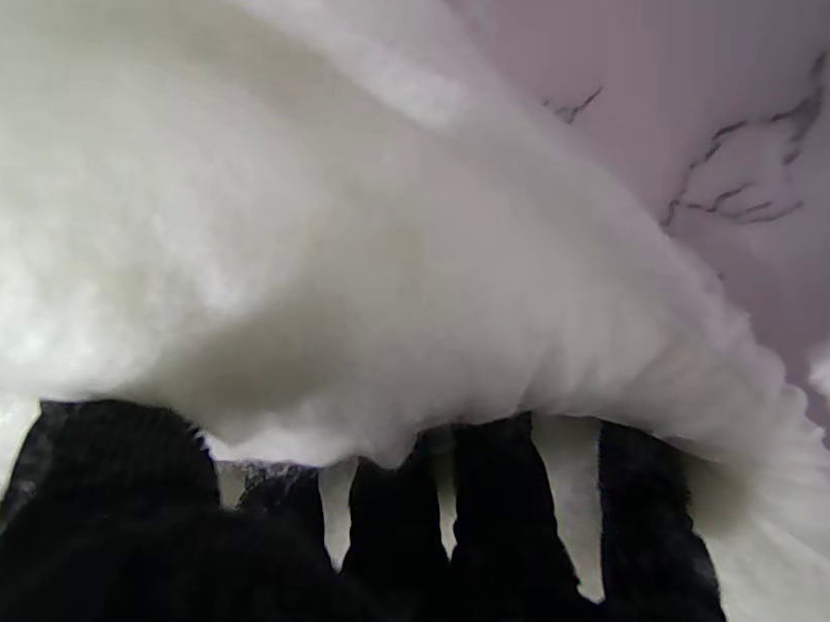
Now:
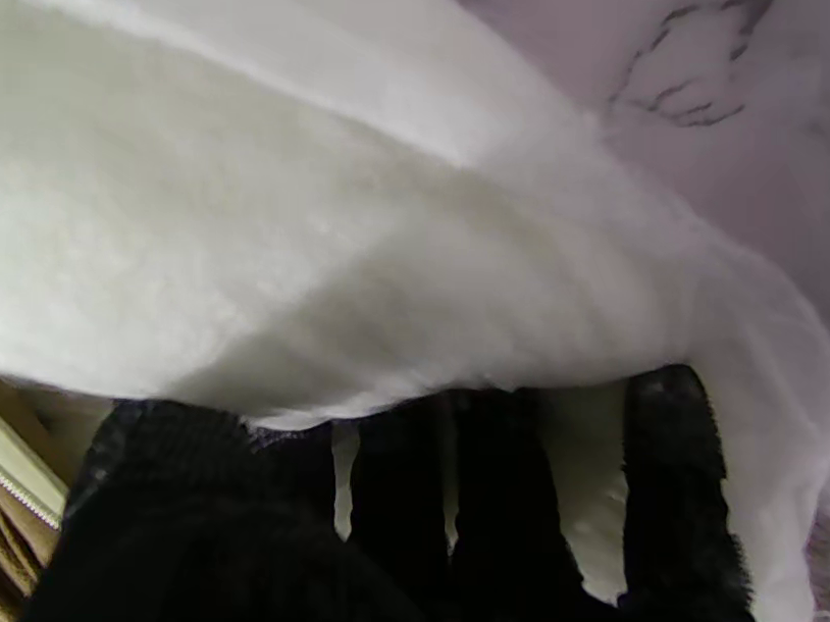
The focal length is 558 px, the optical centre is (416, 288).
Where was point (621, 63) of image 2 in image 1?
[677, 173]
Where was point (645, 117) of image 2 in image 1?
[706, 217]
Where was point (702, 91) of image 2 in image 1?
[760, 191]
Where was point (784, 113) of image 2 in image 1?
out of view
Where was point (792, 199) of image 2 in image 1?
out of view
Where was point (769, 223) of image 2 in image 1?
out of view
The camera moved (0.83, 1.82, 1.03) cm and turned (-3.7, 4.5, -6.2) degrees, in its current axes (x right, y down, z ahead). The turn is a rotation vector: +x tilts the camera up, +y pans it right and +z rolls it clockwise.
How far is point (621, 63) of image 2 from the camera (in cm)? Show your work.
In image 1: (677, 173)
Lens distortion: small
With the camera's turn undone = (677, 173) rotated by (3.7, -4.5, 6.2) degrees = (641, 166)
Disparity in y = 166 − 63 = 103 px
Pixels from centre = 166 − 288 = -122 px
Depth = (focal length × move down − pixels from centre × move ahead) ÷ disparity = (558 × 1.82 − (-122) × 1.03) ÷ 103 = (1015.56 − (-125.66)) ÷ 103 = 1141.22 ÷ 103 = 11.1 cm
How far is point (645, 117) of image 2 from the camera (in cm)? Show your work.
In image 1: (706, 217)
Lens distortion: small
With the camera's turn undone = (706, 217) rotated by (3.7, -4.5, 6.2) degrees = (662, 212)
Disparity in y = 212 − 117 = 95 px
Pixels from centre = 212 − 288 = -76 px
Depth = (focal length × move down − pixels from centre × move ahead) ÷ disparity = (558 × 1.82 − (-76) × 1.03) ÷ 95 = (1015.56 − (-78.28)) ÷ 95 = 1093.84 ÷ 95 = 11.5 cm
